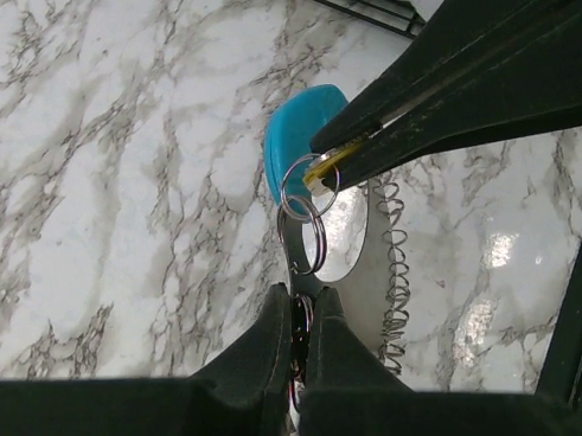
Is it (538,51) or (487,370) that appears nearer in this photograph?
(538,51)

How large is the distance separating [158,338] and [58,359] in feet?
0.294

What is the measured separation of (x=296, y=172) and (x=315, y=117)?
0.032 metres

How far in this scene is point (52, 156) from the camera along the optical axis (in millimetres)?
486

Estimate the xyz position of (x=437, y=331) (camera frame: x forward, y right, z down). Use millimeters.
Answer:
(403, 132, 102)

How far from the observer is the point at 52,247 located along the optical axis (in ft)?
1.498

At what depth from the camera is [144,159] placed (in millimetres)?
478

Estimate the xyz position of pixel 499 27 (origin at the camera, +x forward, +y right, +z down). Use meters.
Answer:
(0.084, 0.039, -0.035)

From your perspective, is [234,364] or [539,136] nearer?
[234,364]

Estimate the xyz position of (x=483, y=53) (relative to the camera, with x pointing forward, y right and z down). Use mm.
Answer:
(89, 37, -32)

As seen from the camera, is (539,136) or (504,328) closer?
(504,328)

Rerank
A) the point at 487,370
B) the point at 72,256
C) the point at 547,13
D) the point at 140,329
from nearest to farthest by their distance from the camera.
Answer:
the point at 547,13 → the point at 487,370 → the point at 140,329 → the point at 72,256

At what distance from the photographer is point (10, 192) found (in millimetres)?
477

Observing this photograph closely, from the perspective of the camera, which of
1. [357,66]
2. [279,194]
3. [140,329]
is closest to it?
[279,194]

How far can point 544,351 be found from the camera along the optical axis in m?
0.390

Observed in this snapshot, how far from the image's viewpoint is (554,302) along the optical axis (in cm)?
40.2

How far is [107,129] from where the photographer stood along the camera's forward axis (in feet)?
1.614

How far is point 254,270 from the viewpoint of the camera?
1.423 ft

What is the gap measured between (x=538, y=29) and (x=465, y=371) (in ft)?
1.213

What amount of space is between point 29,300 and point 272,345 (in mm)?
423

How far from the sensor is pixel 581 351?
39.0 cm

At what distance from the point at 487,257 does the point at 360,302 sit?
0.288 metres

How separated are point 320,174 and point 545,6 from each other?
2.59 inches
